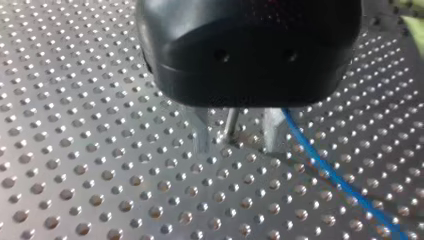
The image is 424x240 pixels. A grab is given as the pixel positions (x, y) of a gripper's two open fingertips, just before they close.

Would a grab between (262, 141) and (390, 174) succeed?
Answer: Yes

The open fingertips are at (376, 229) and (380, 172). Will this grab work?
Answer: No

